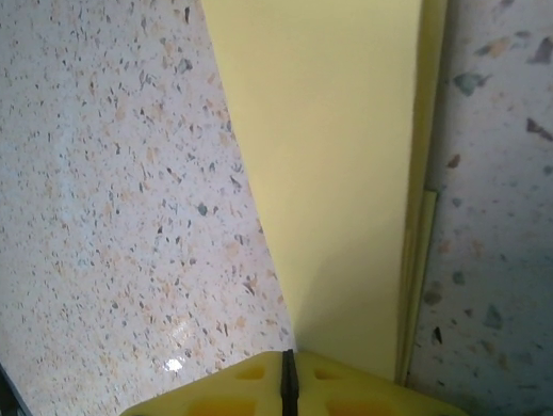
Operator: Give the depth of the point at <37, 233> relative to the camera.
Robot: around 0.204 meters
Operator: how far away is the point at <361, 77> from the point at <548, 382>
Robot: around 0.055 meters
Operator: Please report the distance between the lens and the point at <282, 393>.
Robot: around 0.071 meters
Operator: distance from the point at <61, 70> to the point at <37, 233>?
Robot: around 0.086 meters
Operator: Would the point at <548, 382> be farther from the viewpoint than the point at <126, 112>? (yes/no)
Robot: no
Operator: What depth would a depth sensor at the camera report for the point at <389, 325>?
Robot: around 0.074 meters
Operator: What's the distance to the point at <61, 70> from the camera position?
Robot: around 0.158 meters
